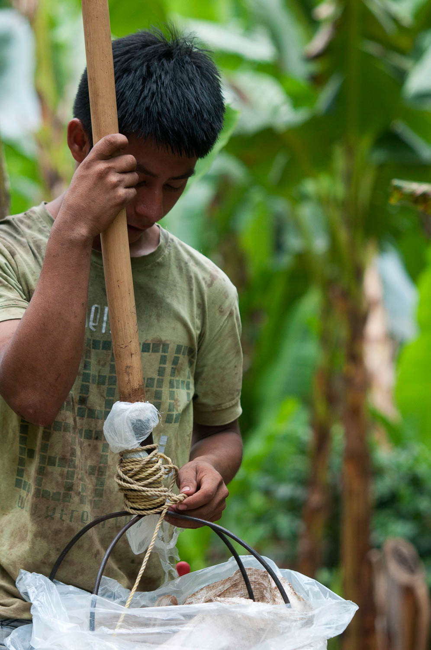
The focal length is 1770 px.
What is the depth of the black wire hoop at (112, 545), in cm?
223.1
